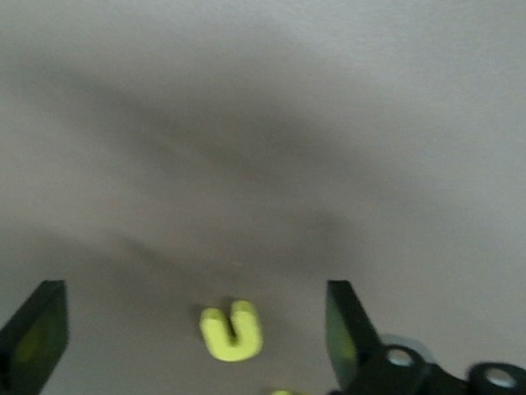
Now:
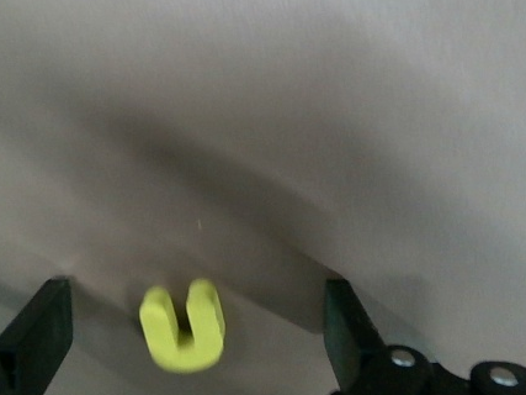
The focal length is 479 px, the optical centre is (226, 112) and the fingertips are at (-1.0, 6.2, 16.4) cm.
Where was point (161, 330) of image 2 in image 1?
[218, 335]
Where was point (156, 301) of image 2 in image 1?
[211, 318]
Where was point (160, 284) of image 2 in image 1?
[211, 304]
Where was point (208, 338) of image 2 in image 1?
[250, 336]
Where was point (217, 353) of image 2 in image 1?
[257, 346]
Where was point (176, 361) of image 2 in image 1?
[229, 354]
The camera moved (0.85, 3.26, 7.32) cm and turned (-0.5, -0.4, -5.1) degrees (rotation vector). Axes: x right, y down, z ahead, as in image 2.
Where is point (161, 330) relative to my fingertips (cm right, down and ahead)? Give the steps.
In image 1: (218, 335)
Lens distortion: small
Corrected for the turn = (218, 335) rotated by (0.5, 0.4, 5.1) degrees = (202, 328)
Parallax in x = 202 - 161 = 41 px
Pixels from centre = 202 - 226 = -24 px
Depth = (focal length * move right - pixels from centre * move ahead) / parallax = (479 * 0.85 - (-24) * 7.32) / 41 = (407.15 - (-175.68)) / 41 = 582.83 / 41 = 14.2 cm
Right of the camera = (x - centre x) * depth / focal length = (161 - 226) * 14.2 / 479 = -1.9 cm
Down from the camera = (y - centre y) * depth / focal length = (330 - 112) * 14.2 / 479 = 6.5 cm
From the fingertips = (right, down, depth) - fingertips = (-1.9, 6.5, 14.2) - (-1.0, 6.2, 16.4) = (-0.9, 0.3, -2.2) cm
Between the fingers? yes
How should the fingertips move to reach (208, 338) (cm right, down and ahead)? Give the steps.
In image 1: (250, 336)
Lens distortion: small
Corrected for the turn = (250, 336) rotated by (0.5, 0.4, 5.1) degrees = (233, 332)
Parallax in x = 233 - 208 = 25 px
Pixels from centre = 233 - 226 = 7 px
Depth = (focal length * move right - pixels from centre * move ahead) / parallax = (479 * 0.85 - 7 * 7.32) / 25 = (407.15 - 51.24) / 25 = 355.91 / 25 = 14.2 cm
Right of the camera = (x - centre x) * depth / focal length = (208 - 226) * 14.2 / 479 = -0.5 cm
Down from the camera = (y - centre y) * depth / focal length = (338 - 112) * 14.2 / 479 = 6.7 cm
From the fingertips = (right, down, depth) - fingertips = (-0.5, 6.7, 14.2) - (-1.0, 6.2, 16.4) = (0.5, 0.5, -2.2) cm
Between the fingers? yes
